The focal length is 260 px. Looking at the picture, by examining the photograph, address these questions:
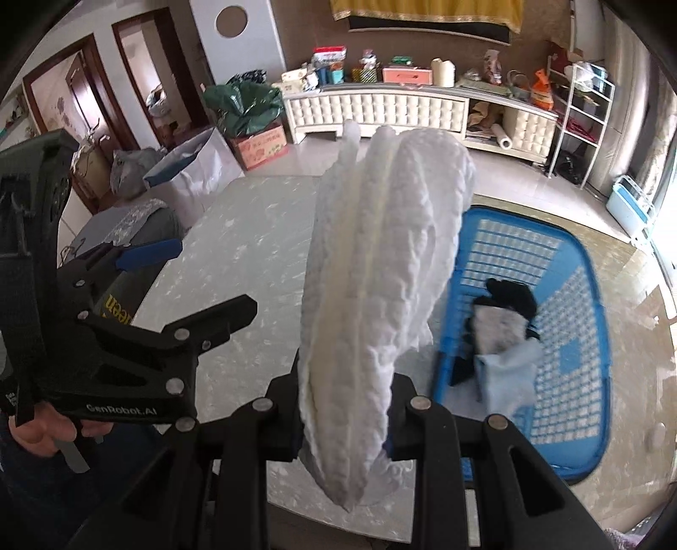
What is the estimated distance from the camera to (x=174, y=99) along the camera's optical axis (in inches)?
89.75

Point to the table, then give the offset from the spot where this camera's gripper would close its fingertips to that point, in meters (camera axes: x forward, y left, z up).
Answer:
(237, 237), offset (0.340, 0.202, 0.136)

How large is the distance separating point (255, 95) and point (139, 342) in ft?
5.61

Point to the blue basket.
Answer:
(593, 322)

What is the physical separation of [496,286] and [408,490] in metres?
0.25

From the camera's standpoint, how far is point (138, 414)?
68 millimetres

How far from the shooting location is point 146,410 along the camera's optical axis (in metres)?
0.07

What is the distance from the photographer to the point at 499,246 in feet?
0.86

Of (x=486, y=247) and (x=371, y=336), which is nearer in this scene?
(x=371, y=336)

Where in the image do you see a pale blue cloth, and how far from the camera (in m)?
(508, 372), 0.182 m

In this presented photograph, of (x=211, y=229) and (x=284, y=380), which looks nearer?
(x=284, y=380)

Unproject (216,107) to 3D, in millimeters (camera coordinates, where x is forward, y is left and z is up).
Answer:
(1244, 819, 1191)

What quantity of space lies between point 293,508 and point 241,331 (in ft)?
0.82

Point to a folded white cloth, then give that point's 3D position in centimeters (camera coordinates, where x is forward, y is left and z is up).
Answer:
(377, 296), at (7.1, -1.0, -0.2)

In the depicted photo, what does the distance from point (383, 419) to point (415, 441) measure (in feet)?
0.04

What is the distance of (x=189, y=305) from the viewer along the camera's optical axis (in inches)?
15.49

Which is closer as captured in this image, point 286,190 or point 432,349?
point 432,349

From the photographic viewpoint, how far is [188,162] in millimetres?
1031

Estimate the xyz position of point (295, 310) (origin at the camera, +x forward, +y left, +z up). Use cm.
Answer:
(35.9, 6.4, -3.0)

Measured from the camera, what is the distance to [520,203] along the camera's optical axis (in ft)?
3.38

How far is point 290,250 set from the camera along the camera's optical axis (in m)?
0.43
